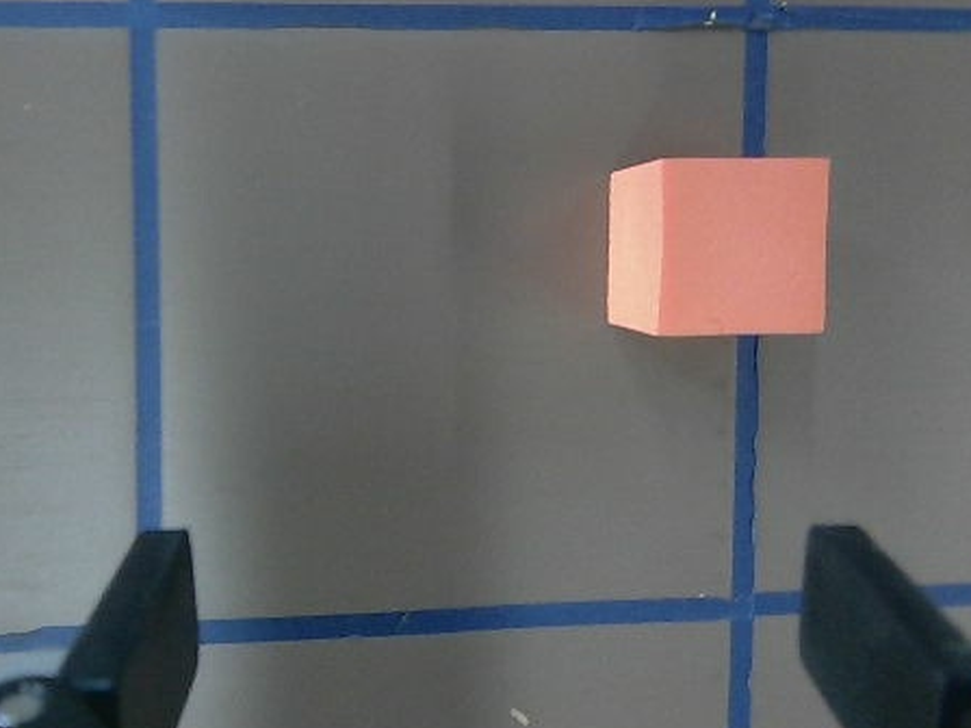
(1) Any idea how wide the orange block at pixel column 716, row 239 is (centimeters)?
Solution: 7.9 cm.
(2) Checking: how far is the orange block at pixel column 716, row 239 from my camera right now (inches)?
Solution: 13.7 in.
